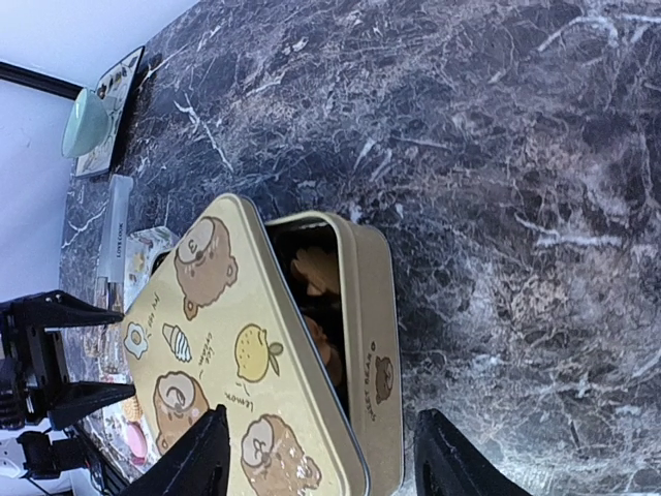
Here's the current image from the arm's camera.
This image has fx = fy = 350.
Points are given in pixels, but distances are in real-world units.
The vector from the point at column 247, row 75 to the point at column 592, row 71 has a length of 28.5cm.
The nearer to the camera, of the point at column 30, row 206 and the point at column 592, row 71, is the point at column 592, row 71.
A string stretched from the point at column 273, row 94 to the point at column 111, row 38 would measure 48.3cm.
